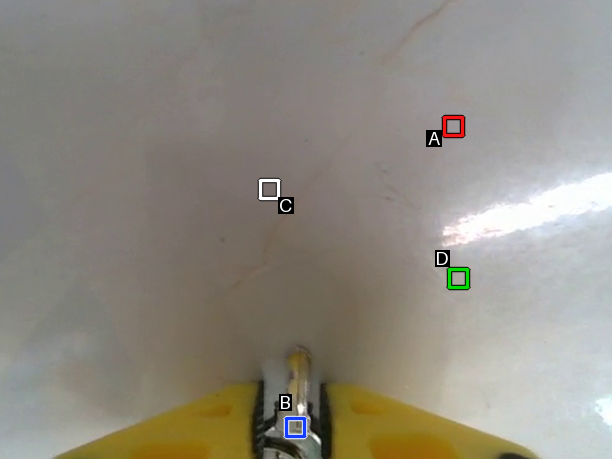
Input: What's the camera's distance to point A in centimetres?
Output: roughly 7.1 centimetres
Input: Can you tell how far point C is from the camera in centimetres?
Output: roughly 7.4 centimetres
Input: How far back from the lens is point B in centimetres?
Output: roughly 8.6 centimetres
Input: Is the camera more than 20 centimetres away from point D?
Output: no
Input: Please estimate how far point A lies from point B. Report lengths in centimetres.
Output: roughly 5.7 centimetres
